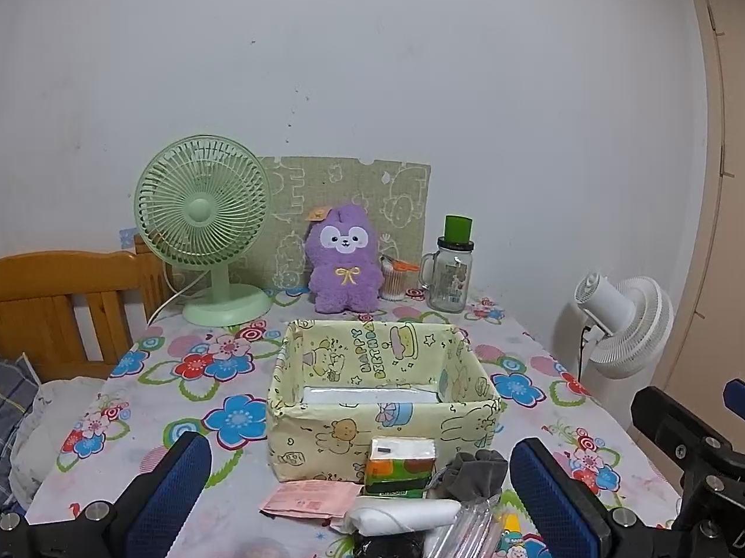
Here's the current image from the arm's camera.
[request] Would shifting the purple plush a little to the right in the picture bring it closer to the green desk fan located at <206, 227> there?
[reply] No
[request] Reading across the image the way English is read, which one comes later, the green desk fan located at <206, 227> or the purple plush?
[reply] The purple plush
[request] If the arm must grab whichever item is horizontally nearer the left edge of the image, which does it take, the white roll or the white floor fan located at <623, 327>?
[reply] The white roll
[request] Reading the picture downward from its upper edge, which comes last, the green desk fan located at <206, 227> or the green-orange tissue pack?
[reply] The green-orange tissue pack
